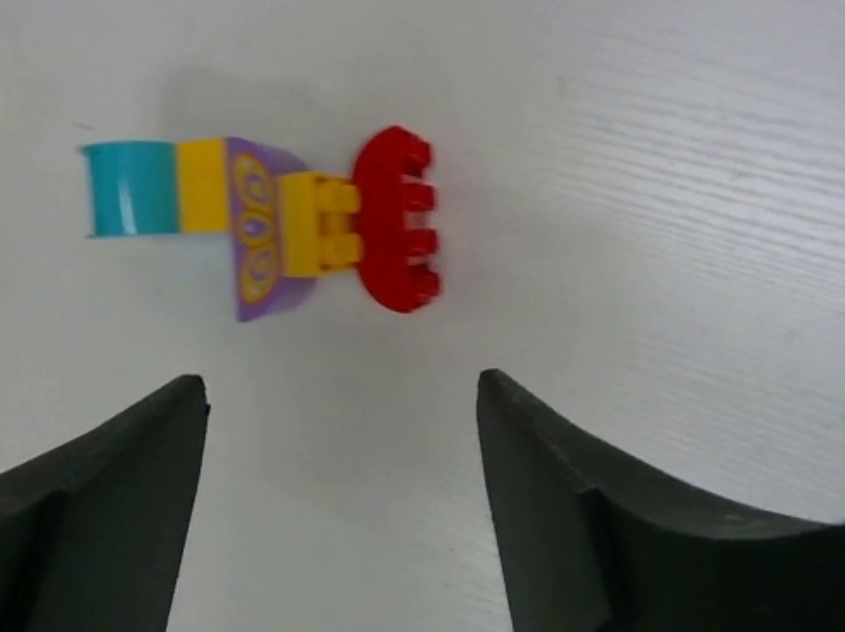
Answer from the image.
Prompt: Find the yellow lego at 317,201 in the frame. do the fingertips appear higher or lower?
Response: lower

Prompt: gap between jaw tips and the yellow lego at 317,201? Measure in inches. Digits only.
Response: 3.1

